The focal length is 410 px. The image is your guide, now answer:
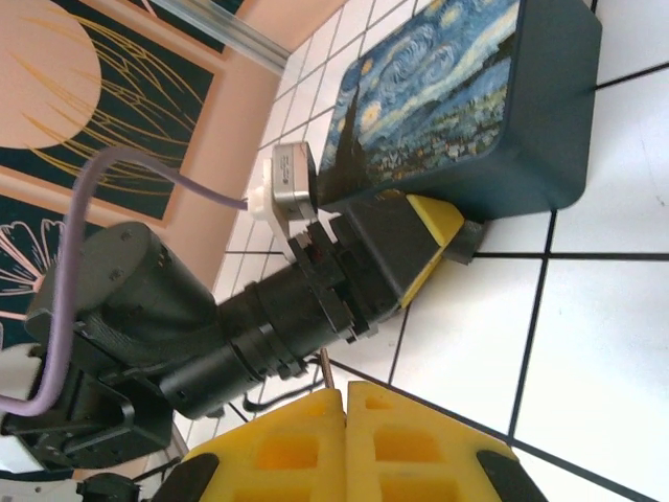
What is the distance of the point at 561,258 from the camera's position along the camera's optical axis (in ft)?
0.71

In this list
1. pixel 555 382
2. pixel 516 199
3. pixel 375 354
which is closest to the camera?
pixel 555 382

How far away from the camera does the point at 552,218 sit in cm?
22.9

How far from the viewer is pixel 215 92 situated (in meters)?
0.81

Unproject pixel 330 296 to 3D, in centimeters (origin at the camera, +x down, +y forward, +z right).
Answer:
(2.1, 21.2, -0.2)

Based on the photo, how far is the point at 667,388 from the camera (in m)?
0.16

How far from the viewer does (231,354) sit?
22.0cm

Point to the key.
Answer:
[326,366]

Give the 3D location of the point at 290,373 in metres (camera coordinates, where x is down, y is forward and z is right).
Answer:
(0.069, 0.241, -0.026)

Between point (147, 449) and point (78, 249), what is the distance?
4.79 inches

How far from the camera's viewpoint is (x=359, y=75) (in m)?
0.32

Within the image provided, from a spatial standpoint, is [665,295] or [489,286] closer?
[665,295]

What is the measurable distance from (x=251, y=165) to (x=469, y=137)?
69.4cm

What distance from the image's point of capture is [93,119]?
70.2 cm

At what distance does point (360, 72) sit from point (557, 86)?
0.15 meters

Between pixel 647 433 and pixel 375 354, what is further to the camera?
pixel 375 354

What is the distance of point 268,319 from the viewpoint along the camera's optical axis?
0.22 m

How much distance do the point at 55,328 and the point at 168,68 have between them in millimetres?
726
